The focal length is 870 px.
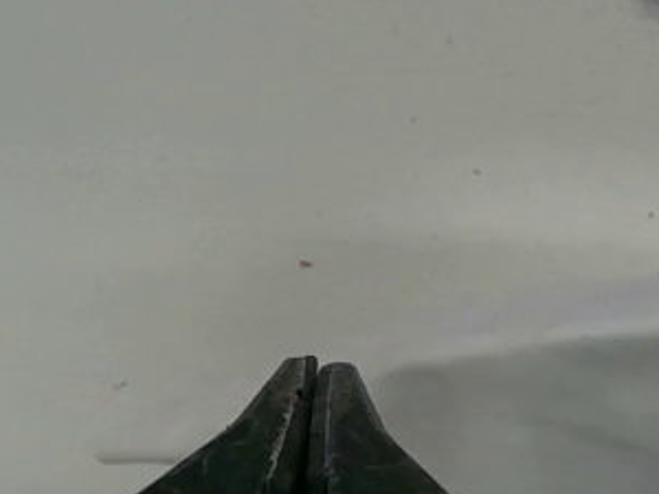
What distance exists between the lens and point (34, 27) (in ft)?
1.757

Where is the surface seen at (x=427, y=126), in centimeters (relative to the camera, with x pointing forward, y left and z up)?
(48.5, -5.5, 6.7)

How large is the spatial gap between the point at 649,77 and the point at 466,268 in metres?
0.149

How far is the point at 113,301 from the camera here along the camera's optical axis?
48.0cm

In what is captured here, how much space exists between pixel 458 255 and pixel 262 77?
0.155m

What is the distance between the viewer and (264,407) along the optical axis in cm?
11.8

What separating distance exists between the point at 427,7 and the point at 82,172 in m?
0.222

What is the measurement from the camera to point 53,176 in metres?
0.506

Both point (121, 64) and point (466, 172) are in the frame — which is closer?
point (466, 172)

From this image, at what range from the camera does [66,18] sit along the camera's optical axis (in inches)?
21.03

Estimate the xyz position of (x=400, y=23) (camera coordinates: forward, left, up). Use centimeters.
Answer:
(50.5, -4.2, 13.0)

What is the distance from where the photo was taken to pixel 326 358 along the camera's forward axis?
457 millimetres

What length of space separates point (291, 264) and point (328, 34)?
0.140 meters

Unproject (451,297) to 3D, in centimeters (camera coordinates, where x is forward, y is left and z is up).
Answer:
(45.7, -6.5, -2.7)

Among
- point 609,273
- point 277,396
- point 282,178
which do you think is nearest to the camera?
point 277,396

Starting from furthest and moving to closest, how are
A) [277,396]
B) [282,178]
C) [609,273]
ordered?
[282,178], [609,273], [277,396]

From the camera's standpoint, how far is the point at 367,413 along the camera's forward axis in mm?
114

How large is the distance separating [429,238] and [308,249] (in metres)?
0.066

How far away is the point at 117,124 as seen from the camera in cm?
51.0

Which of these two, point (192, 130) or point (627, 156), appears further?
point (192, 130)

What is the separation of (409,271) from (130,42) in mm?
219

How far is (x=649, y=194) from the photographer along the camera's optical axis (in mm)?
458
